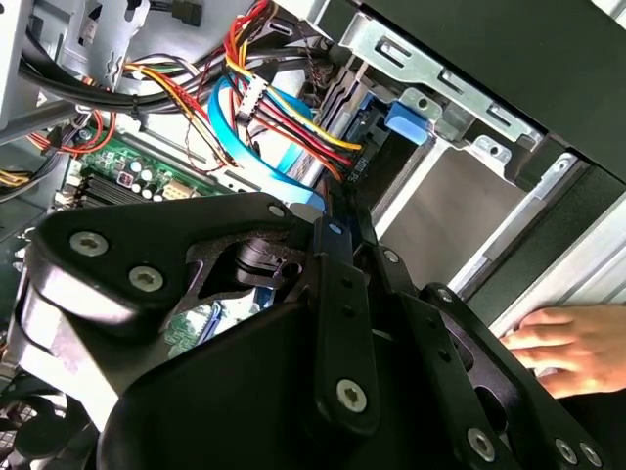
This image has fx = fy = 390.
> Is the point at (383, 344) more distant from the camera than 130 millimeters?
no
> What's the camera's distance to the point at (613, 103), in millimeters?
133 millimeters
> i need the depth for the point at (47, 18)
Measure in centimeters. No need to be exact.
26 centimeters
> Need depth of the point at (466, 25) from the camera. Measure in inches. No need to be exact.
5 inches
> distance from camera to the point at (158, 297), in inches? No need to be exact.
3 inches
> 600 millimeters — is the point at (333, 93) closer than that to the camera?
yes
